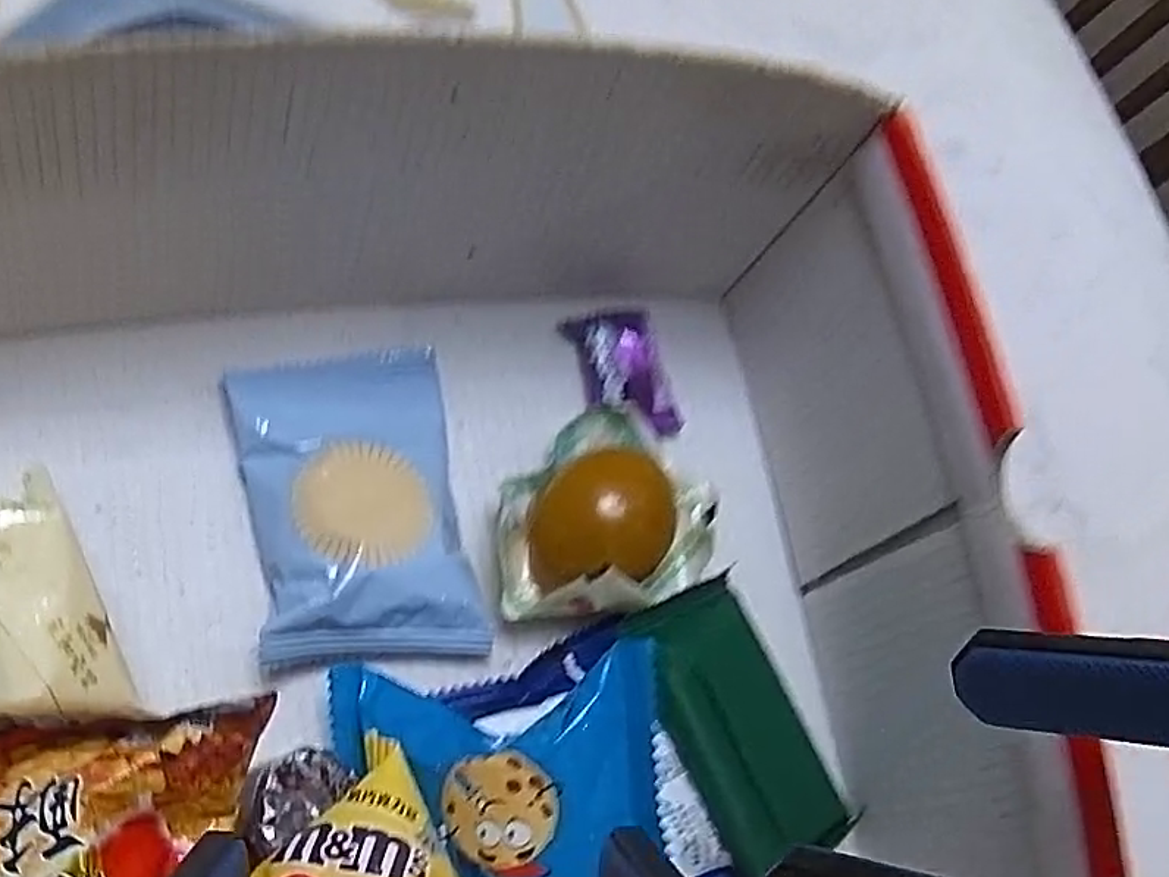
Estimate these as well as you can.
Taking horizontal pixel position as a number rising toward the right, does the purple candy @ (611, 341) score higher than the light blue packet @ (342, 439)? yes
After the purple candy @ (611, 341) and the light blue packet @ (342, 439) trade places, the light blue packet @ (342, 439) ends up on which side of where it started in the image, left or right? right
